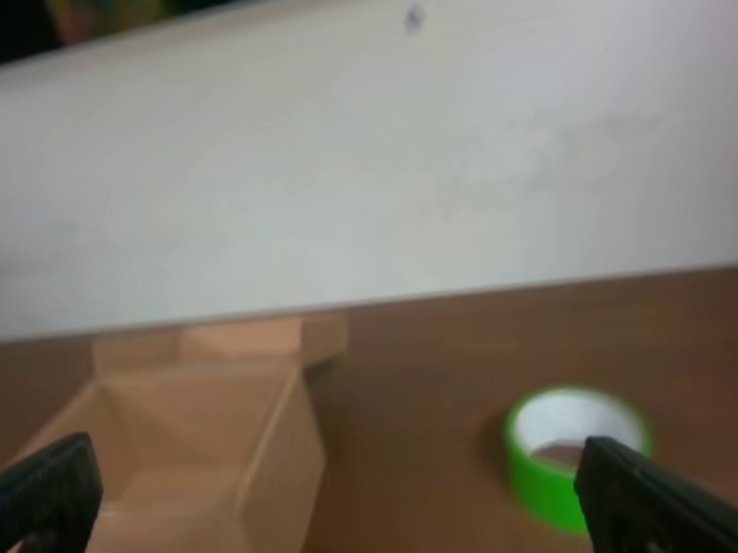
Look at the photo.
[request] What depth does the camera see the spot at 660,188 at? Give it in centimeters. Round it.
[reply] about 59 cm
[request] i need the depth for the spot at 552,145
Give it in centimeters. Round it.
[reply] about 58 cm
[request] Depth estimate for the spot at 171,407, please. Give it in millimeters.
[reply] about 423 mm
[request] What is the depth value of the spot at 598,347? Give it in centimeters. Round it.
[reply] about 51 cm
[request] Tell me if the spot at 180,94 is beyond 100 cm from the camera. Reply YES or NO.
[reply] NO
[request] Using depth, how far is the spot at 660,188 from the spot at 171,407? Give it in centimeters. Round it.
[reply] about 58 cm
